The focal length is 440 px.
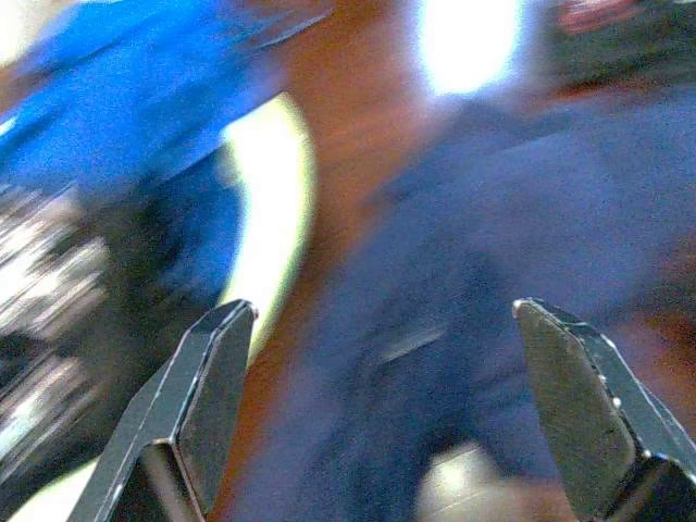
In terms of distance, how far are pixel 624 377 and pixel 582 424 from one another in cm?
1.2

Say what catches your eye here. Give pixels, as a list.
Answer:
- navy garment [522, 218]

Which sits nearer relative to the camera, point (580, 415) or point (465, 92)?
point (580, 415)

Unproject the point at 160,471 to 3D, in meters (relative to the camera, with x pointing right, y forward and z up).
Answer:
(-0.029, 0.066, -0.032)

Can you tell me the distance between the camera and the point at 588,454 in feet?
0.25

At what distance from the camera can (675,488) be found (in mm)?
64

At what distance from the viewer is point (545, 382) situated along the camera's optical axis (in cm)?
9.7

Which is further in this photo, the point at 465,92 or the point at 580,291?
the point at 465,92

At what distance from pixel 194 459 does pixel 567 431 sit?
0.226 feet

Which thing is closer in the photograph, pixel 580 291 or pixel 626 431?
pixel 626 431

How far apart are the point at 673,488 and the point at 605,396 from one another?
0.01 meters

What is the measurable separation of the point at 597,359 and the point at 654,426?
0.01 m

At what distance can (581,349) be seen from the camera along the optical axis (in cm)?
8.2

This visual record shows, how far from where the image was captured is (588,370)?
0.257ft

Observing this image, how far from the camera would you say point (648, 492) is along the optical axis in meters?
0.07

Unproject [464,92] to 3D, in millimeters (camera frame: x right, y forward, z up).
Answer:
(94, 368, 138)

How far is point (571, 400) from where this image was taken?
3.31 inches

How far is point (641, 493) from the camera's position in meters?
0.07
